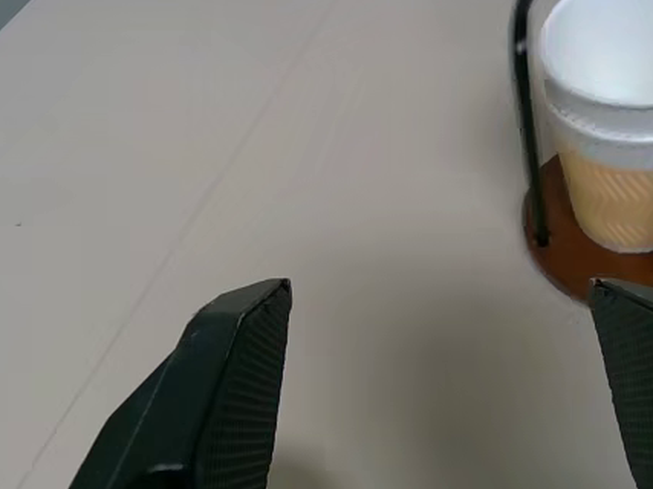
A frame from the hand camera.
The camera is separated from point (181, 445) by 0.061 m.
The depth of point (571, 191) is 0.263 m.
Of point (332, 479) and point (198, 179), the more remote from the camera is point (198, 179).
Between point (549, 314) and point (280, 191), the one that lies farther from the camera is point (280, 191).
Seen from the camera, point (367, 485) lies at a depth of 0.259 m.
